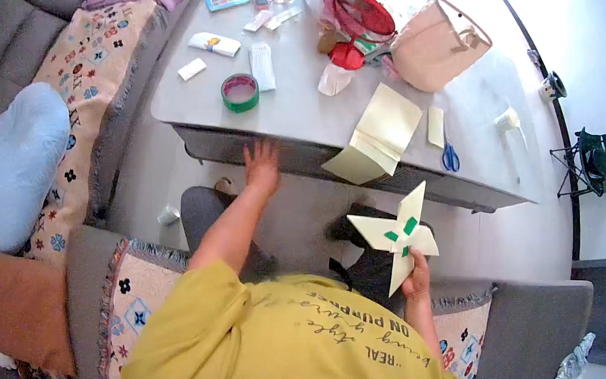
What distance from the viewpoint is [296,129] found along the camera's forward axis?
585 mm

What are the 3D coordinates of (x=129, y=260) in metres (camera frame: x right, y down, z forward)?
(-0.461, 0.185, 0.546)

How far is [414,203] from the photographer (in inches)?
20.63

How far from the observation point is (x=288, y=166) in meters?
0.622

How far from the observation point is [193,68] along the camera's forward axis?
57.9 centimetres

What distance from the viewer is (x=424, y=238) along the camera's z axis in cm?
51.9

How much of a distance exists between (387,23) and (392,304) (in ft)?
2.039

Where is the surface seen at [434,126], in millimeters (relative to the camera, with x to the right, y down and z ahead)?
(368, -179, 632)

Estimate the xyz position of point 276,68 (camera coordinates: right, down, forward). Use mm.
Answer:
(-65, -312, 604)

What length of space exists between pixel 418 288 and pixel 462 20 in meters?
0.675

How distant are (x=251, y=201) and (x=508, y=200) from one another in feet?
3.727

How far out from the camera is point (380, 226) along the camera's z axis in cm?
50.5

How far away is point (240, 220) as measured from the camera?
429mm

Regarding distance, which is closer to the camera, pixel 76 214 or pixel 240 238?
pixel 240 238

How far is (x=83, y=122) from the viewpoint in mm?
609

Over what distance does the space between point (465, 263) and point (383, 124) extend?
1140 millimetres

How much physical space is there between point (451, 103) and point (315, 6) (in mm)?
499

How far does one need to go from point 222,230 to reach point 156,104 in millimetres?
406

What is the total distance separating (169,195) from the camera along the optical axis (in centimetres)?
105.1
